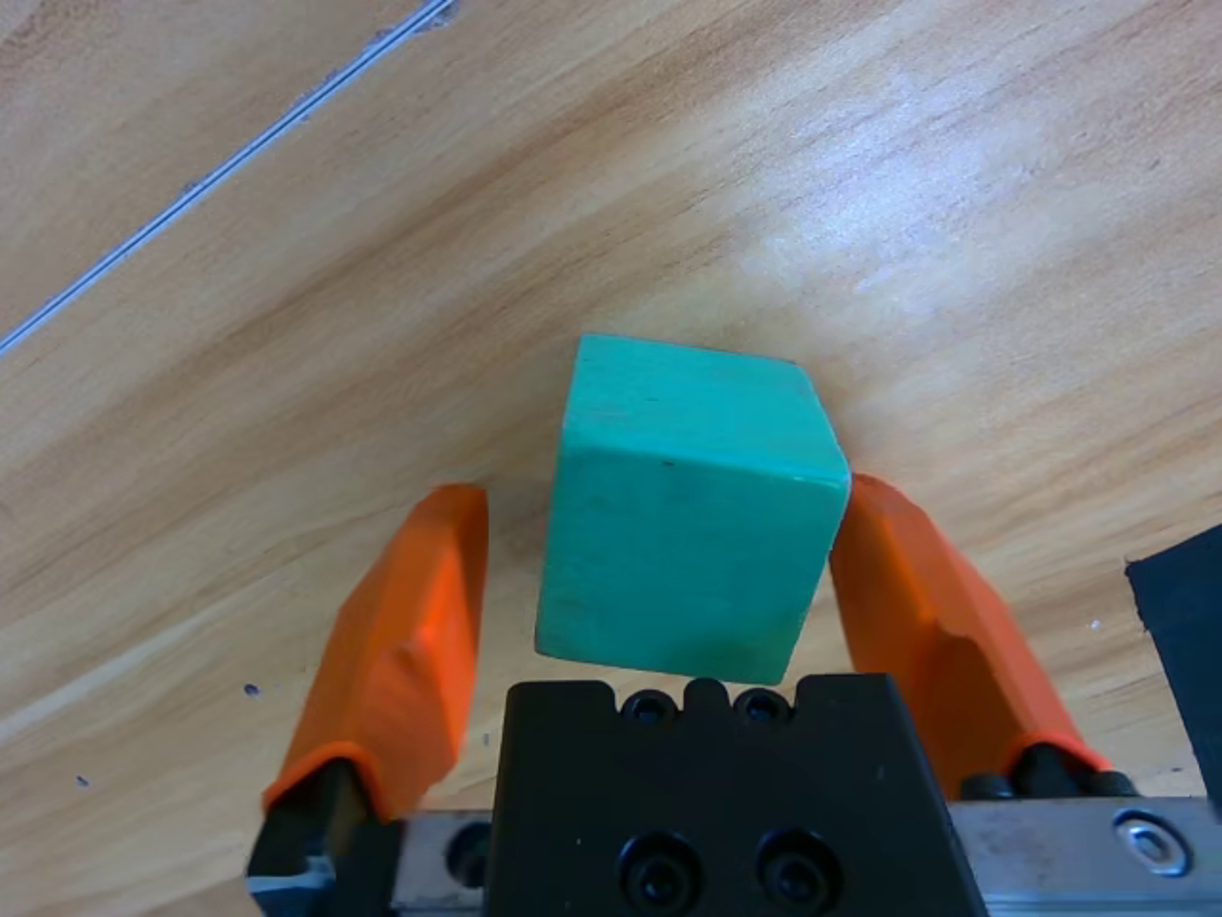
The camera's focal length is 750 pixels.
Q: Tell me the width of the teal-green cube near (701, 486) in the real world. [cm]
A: 4.0 cm
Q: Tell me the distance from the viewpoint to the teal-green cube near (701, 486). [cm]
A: 10.2 cm
